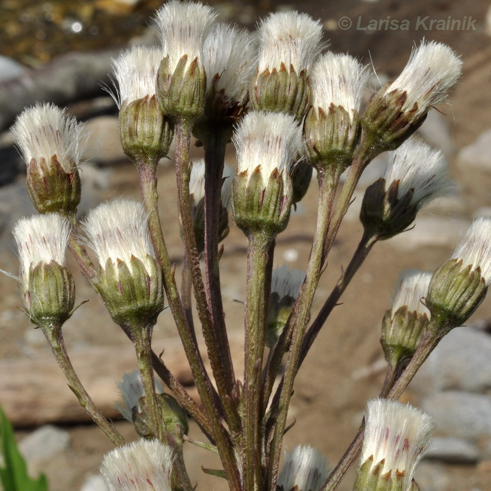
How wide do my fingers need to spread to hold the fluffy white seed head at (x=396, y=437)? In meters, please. approximately 0.008 meters
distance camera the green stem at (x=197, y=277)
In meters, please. approximately 0.121 meters
